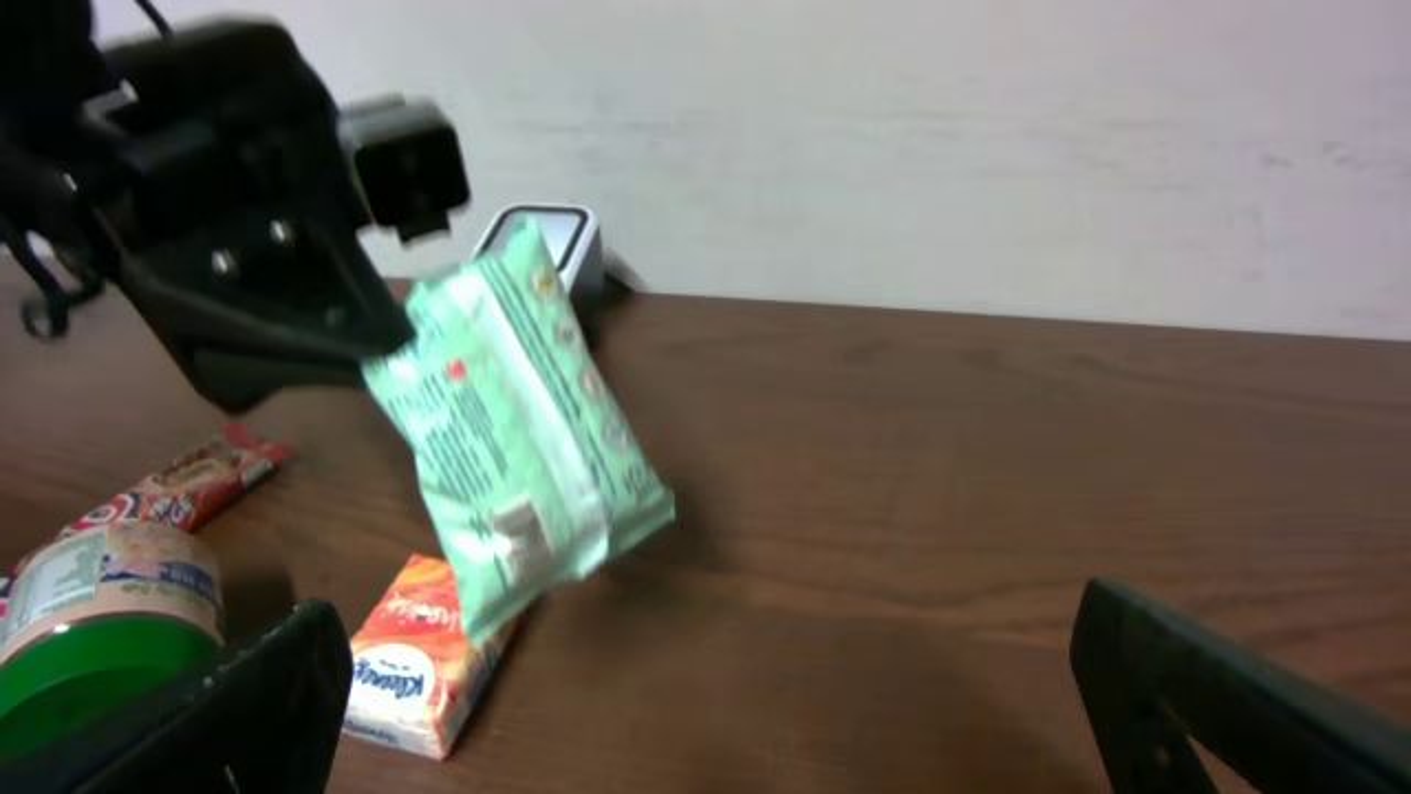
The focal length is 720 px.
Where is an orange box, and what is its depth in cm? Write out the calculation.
Location: (424, 673)
Edge pixels: (362, 628), (479, 694)
Size in pixels = sqrt((479 - 362)**2 + (694 - 628)**2) = 134 px
Real size ~ 5.2 cm
Distance from the camera = focal length * real size / size in pixels = 720 * 5.2 / 134 = 27.9 cm
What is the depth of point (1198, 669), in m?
0.070
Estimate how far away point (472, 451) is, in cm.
21.8
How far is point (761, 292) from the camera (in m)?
0.618
